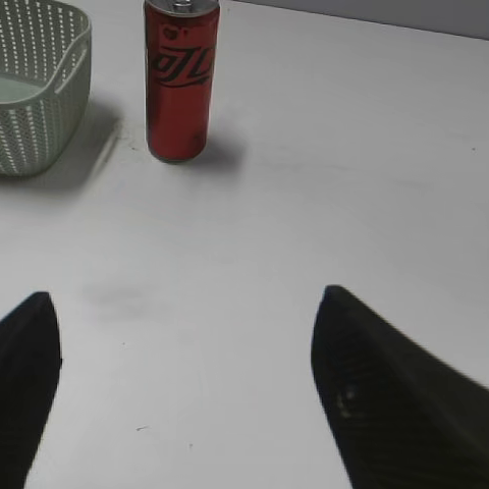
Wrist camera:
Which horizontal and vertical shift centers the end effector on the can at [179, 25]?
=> Left: 0.00 m and up: 0.06 m.
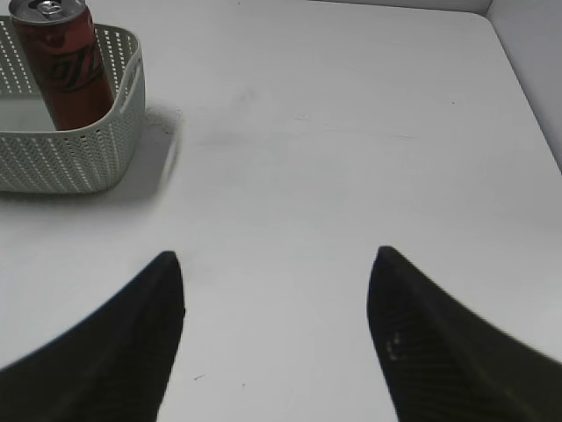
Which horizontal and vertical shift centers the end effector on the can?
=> Left: 0.15 m and up: 0.05 m.
